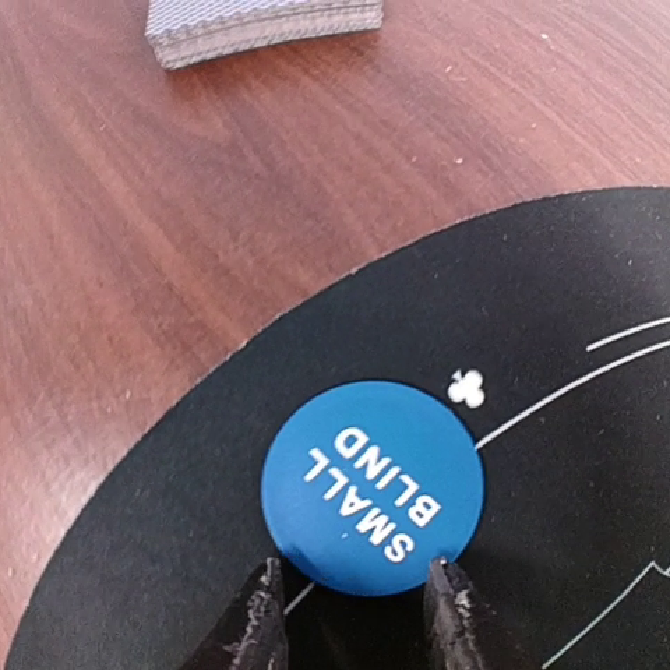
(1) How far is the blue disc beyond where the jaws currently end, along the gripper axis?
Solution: Projected onto the approach axis, the distance from the fingertips to the blue disc comes to 1.7 centimeters.
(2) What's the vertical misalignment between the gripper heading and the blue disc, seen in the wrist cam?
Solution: In the end effector frame, the vertical misalignment between the approach axis and the blue disc is 1.9 centimeters up.
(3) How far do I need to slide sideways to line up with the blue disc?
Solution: Lining my fingers up with the blue disc takes a sideways move of 0.3 centimeters right.
